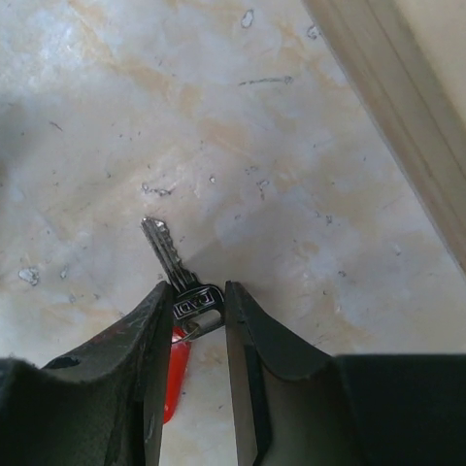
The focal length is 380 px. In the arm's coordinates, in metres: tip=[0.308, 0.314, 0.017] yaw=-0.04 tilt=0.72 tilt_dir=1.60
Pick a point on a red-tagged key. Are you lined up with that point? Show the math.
Red-tagged key: pixel (179, 353)
Spot straight below the gripper: (201, 287)
Error right in the picture ~ -0.009 m
Error up in the picture ~ -0.028 m
Picture right, in the arm's axes = (cos(yaw), sin(yaw)) = (cos(-0.04), sin(-0.04)) = (0.999, -0.040)
Picture up, in the arm's axes = (-sin(yaw), cos(yaw)) = (0.040, 0.999)
Move = error right * picture right + error up * picture up = -0.009 * (0.999, -0.040) + (-0.028) * (0.040, 0.999) = (-0.010, -0.028) m
New position = tip + move = (0.308, 0.314) + (-0.010, -0.028) = (0.298, 0.286) m
Length of the move = sqrt((-0.010)**2 + (-0.028)**2) = 0.030 m
Lined up (within 0.02 m)? 0.030 >= 0.02, so no
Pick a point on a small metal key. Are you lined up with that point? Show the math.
Small metal key: pixel (198, 298)
Spot straight below the gripper: (201, 287)
Error right in the picture ~ -0.001 m
Error up in the picture ~ -0.004 m
Picture right, in the arm's axes = (cos(yaw), sin(yaw)) = (cos(-0.04), sin(-0.04)) = (0.999, -0.040)
Picture up, in the arm's axes = (-sin(yaw), cos(yaw)) = (0.040, 0.999)
Move = error right * picture right + error up * picture up = -0.001 * (0.999, -0.040) + (-0.004) * (0.040, 0.999) = (-0.001, -0.004) m
New position = tip + move = (0.308, 0.314) + (-0.001, -0.004) = (0.307, 0.310) m
Length of the move = sqrt((-0.001)**2 + (-0.004)**2) = 0.004 m
Lined up (within 0.02 m)? 0.004 < 0.02, so yes
